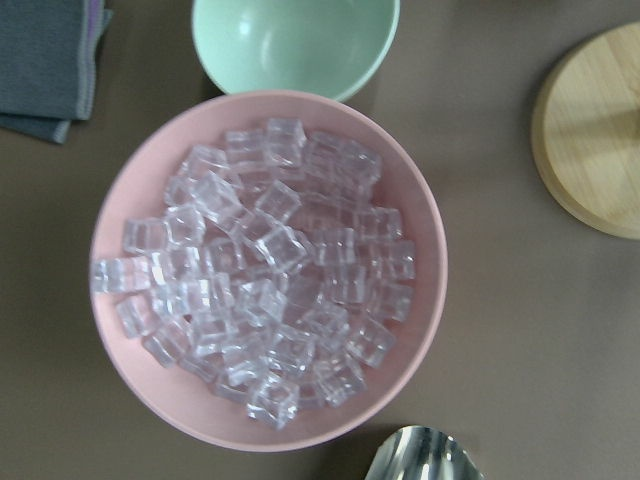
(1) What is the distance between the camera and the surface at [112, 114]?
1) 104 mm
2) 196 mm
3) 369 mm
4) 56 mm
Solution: 3
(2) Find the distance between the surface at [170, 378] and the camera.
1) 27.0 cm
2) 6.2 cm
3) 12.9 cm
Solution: 1
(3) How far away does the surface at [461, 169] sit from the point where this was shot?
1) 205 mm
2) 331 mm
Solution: 2
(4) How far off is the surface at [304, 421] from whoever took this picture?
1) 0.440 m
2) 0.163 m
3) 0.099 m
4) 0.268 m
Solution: 4
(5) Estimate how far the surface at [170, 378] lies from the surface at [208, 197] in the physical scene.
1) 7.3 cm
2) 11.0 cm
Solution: 2
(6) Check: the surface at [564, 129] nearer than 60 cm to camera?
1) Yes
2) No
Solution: 1
